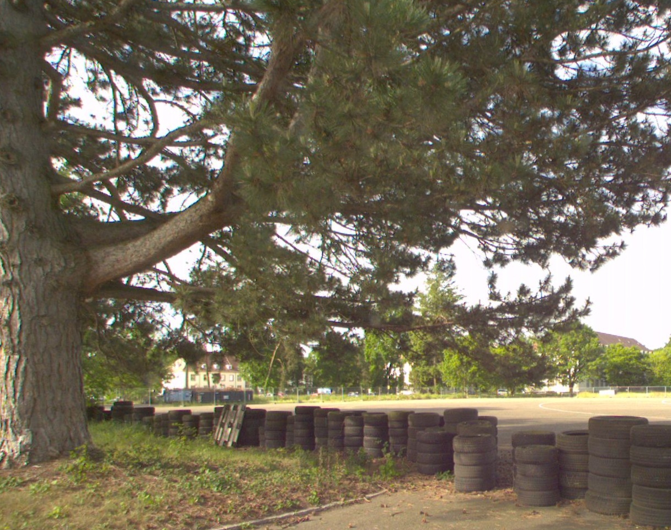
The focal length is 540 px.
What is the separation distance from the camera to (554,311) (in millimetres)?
10352

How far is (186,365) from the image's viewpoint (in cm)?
1723

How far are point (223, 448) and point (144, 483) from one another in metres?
6.16

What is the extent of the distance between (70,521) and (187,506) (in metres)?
1.05

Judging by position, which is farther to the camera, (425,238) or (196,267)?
(196,267)

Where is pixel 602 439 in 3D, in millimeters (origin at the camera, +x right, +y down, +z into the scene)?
(3140, 1978, 5629)

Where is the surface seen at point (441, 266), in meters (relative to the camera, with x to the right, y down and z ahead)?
(2.36, -0.04, 11.86)

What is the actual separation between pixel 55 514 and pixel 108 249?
418 cm

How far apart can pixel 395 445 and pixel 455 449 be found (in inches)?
149

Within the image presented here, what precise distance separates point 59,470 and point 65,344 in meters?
1.86

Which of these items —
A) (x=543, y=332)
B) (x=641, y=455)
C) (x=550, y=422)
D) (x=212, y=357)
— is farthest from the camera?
(x=550, y=422)

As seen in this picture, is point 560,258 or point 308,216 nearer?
point 308,216

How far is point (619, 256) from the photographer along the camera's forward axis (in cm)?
845

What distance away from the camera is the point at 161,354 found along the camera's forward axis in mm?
15848

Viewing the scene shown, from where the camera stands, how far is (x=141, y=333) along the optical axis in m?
15.7

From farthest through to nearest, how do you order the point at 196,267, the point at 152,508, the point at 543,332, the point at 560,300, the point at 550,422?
the point at 550,422 → the point at 196,267 → the point at 560,300 → the point at 543,332 → the point at 152,508

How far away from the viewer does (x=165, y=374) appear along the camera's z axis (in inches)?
612

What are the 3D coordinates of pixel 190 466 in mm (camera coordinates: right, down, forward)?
(-2262, 3239, 9297)

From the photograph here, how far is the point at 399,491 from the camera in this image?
7732 mm

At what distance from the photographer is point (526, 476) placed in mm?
6226

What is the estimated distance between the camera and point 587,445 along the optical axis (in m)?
5.78

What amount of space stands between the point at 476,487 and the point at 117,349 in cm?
1114

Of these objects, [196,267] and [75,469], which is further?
[196,267]
